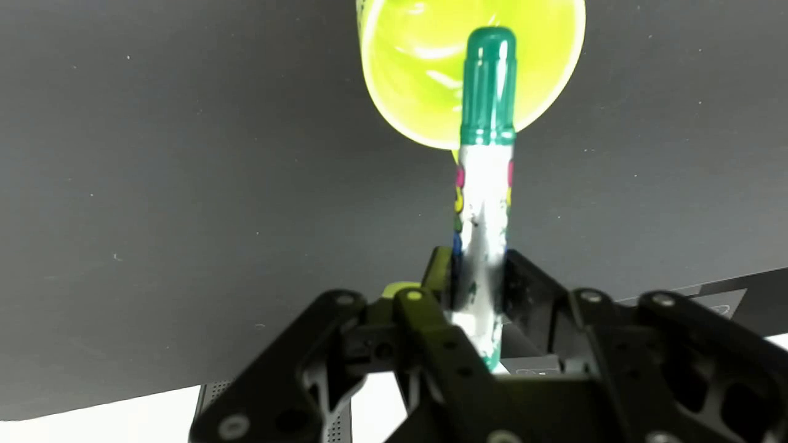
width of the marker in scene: 0.02 meters
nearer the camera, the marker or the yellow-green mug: The marker
